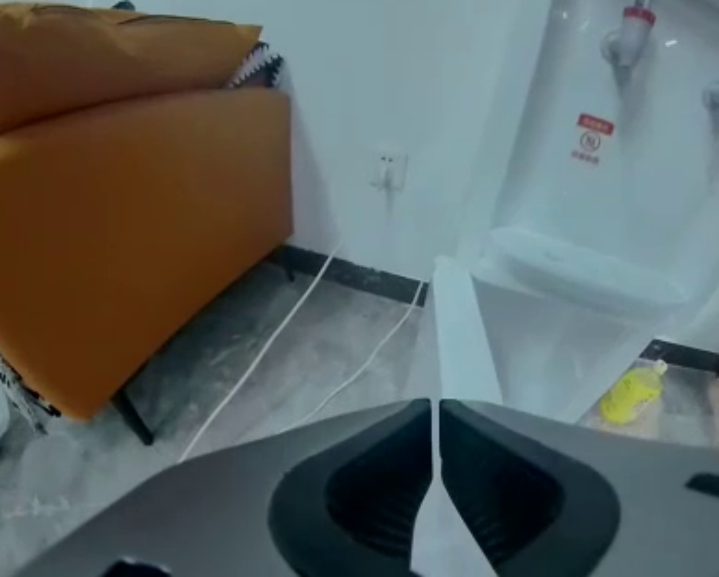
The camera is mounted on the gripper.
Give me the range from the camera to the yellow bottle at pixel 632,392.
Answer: ~396 mm
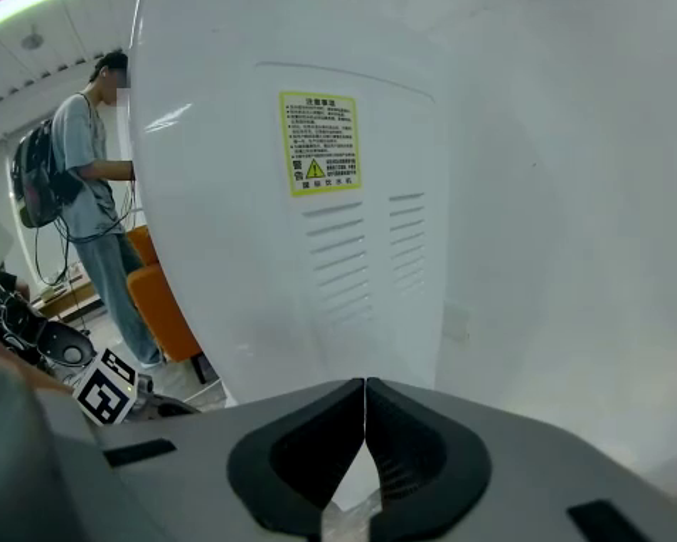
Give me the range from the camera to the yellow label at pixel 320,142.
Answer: ~132 mm
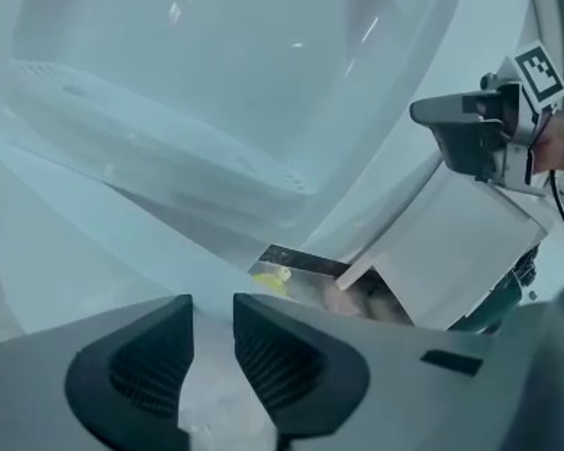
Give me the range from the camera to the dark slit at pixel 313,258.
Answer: ~938 mm
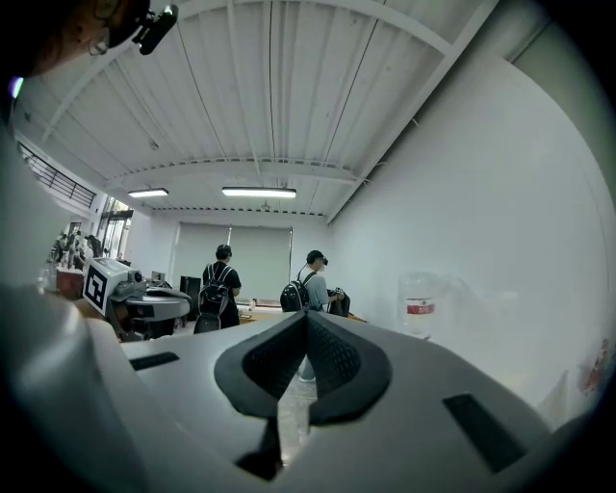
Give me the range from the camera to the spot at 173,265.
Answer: ~2976 mm
